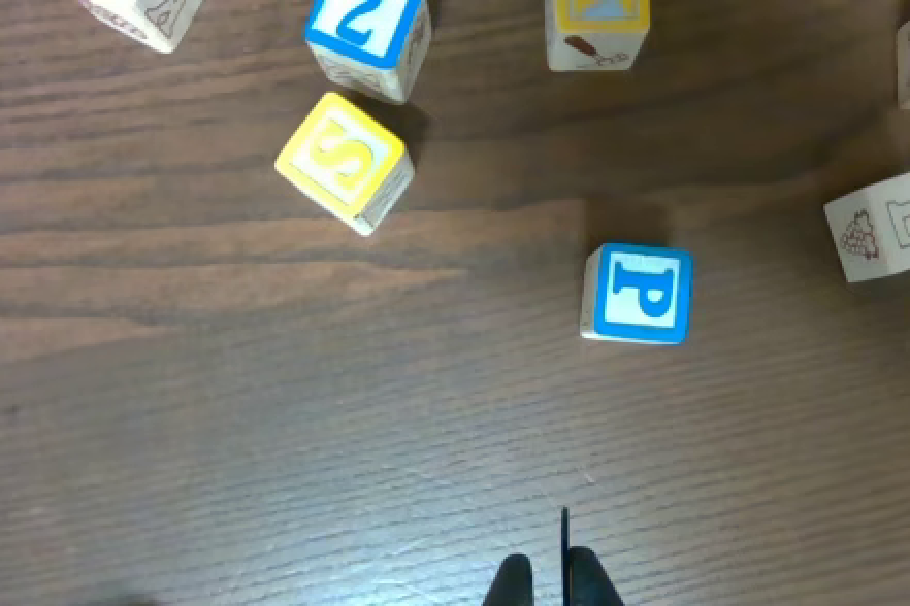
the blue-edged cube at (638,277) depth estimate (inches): 8
